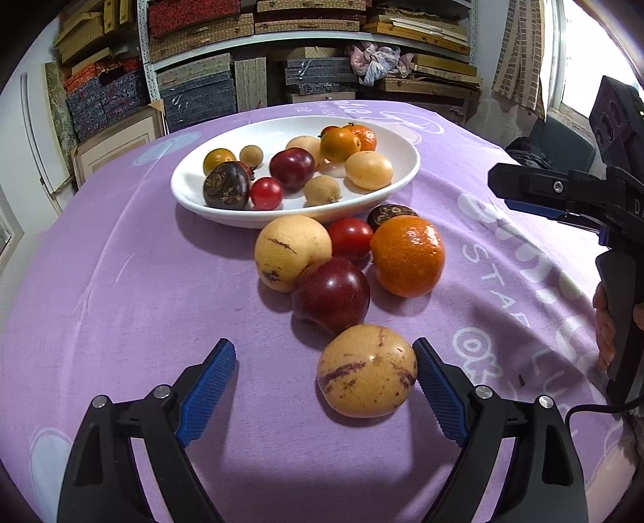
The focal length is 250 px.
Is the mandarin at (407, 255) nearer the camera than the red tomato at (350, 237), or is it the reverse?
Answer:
the mandarin
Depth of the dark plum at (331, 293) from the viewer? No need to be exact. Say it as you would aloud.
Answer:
five inches
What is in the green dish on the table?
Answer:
The dish is white, and it holds assorted fruit.
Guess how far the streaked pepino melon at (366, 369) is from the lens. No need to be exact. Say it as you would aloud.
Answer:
four inches
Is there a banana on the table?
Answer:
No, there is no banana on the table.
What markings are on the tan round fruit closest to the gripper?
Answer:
It has irregular dark brown streaks and patches on its skin.
